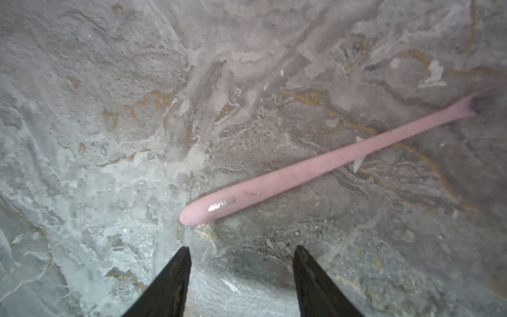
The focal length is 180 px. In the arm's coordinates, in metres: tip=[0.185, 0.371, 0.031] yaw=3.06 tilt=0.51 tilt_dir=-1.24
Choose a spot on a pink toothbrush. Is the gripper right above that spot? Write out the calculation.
Pink toothbrush: pixel (236, 197)
Spot straight below the gripper: (250, 241)
Gap right in the image ≈ -0.008 m
Gap up in the image ≈ 0.026 m
Image right, in the arm's axes = (cos(yaw), sin(yaw)) = (cos(3.06), sin(3.06)) = (-0.997, 0.082)
Image up, in the arm's axes = (-sin(yaw), cos(yaw)) = (-0.082, -0.997)
Move = gap right * image right + gap up * image up = -0.008 * (-0.997, 0.082) + 0.026 * (-0.082, -0.997) = (0.006, -0.027) m
Goal = tip + move = (0.185, 0.371) + (0.006, -0.027) = (0.191, 0.344) m
Length of the move = sqrt(0.006^2 + (-0.027)^2) = 0.028 m
Lined up (within 0.02 m)? 0.028 >= 0.02, so no
